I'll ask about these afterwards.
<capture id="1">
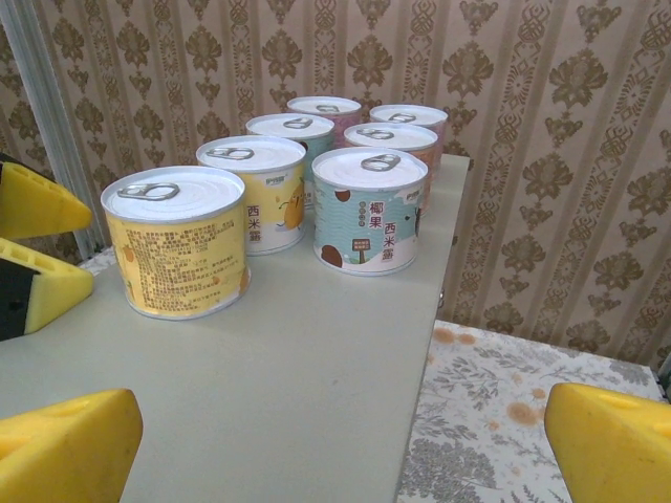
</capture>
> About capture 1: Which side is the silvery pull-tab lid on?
Left.
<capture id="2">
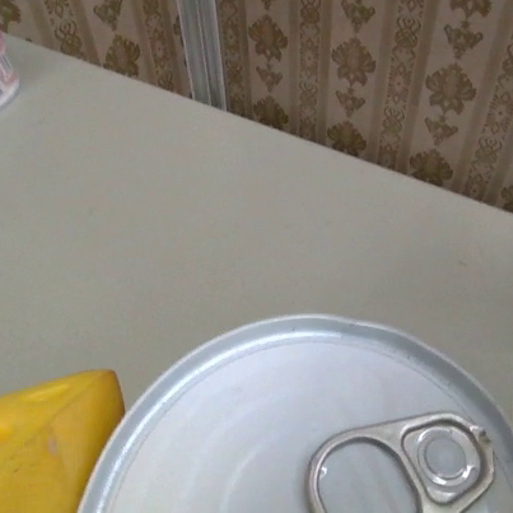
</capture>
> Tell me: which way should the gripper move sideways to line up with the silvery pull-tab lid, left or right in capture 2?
Right.
